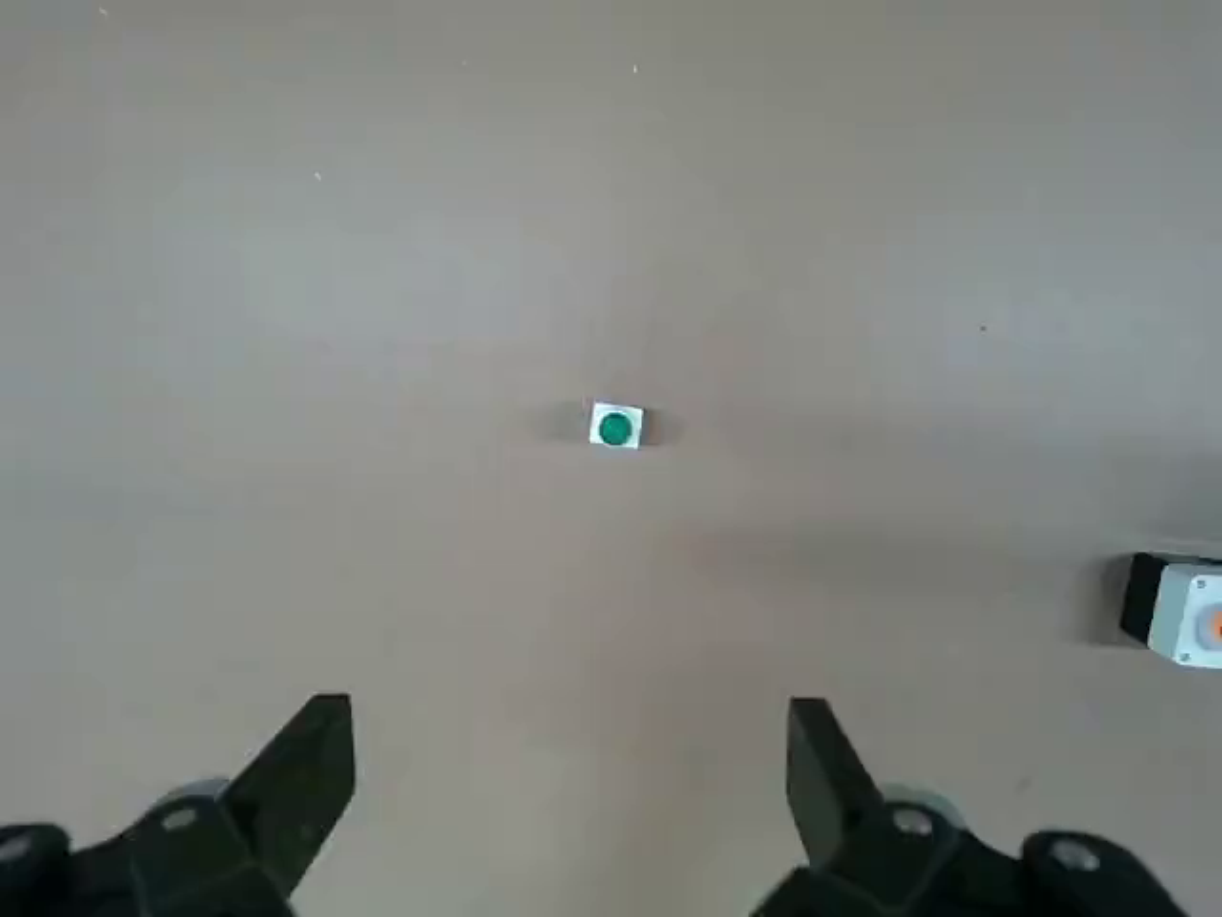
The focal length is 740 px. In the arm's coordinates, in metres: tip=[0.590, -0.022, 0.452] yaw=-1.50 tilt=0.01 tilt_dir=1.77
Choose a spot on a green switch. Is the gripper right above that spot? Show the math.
Green switch: at (615, 425)
Spot straight below the gripper: (619, 460)
Offset right in the image ≈ -0.002 m
Offset up in the image ≈ 0.033 m
Image right, in the arm's axes = (cos(yaw), sin(yaw)) = (cos(-1.50), sin(-1.50)) = (0.071, -0.997)
Image up, in the arm's axes = (-sin(yaw), cos(yaw)) = (0.997, 0.071)
Move = offset right × image right + offset up × image up = -0.002 × (0.071, -0.997) + 0.033 × (0.997, 0.071) = (0.033, 0.004) m
Goal = tip + move = (0.590, -0.022) + (0.033, 0.004) = (0.623, -0.018) m
Length of the move = √(0.033² + 0.004²) = 0.033 m
Lined up (within 0.02 m)? 0.033 ≥ 0.02, so no
